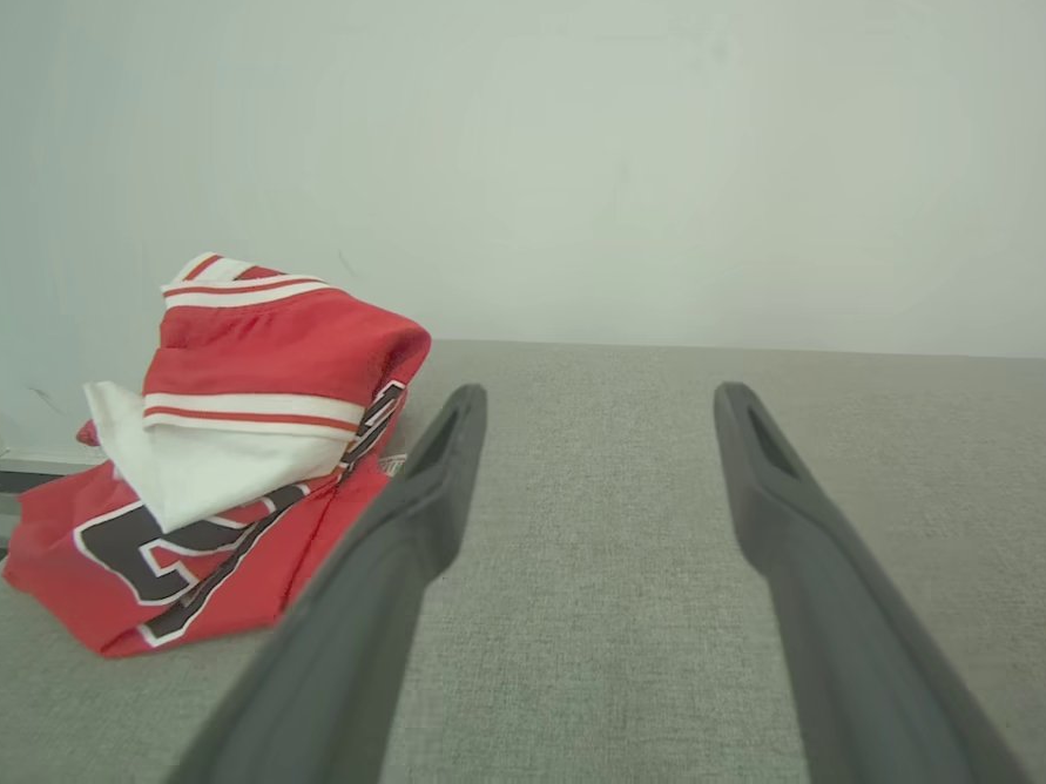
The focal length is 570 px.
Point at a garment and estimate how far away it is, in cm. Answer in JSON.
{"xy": [167, 553], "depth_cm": 21.9}
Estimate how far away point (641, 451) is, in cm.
33.7
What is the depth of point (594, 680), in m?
0.216
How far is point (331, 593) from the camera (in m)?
0.065
